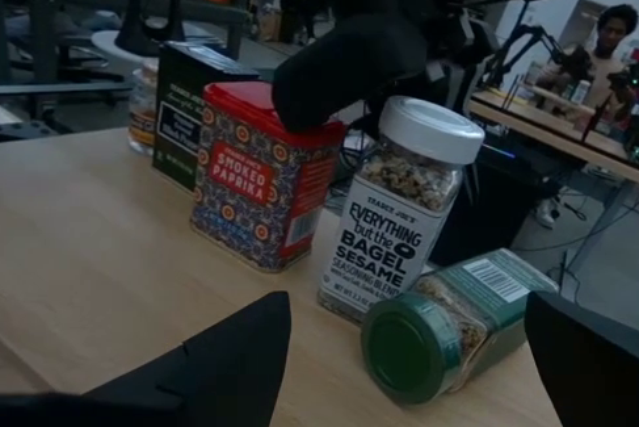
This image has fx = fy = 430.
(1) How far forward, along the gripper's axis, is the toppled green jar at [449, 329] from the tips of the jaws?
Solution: ~5.3 cm
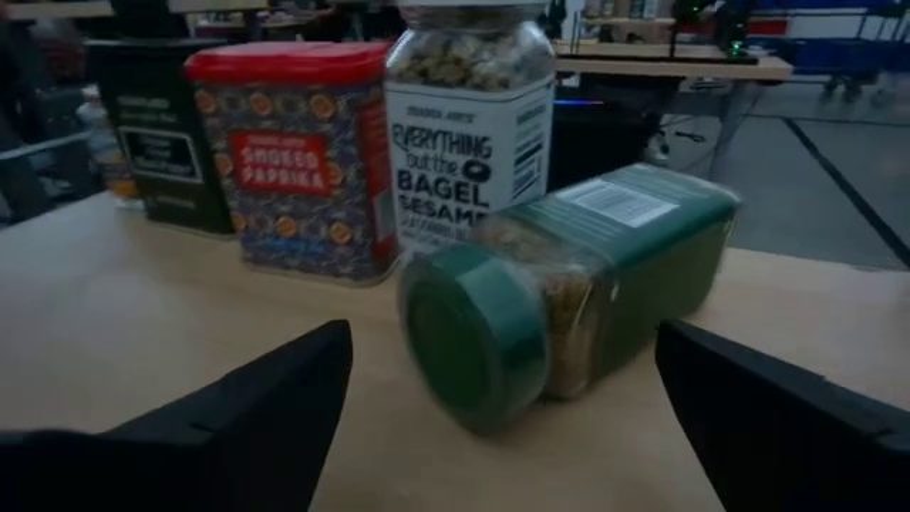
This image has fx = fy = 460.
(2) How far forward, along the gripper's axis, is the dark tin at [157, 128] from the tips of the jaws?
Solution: ~10.4 cm
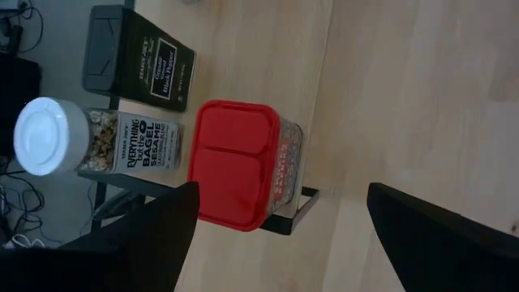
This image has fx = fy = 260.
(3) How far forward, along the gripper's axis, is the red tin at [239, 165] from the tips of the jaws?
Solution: ~2.6 cm
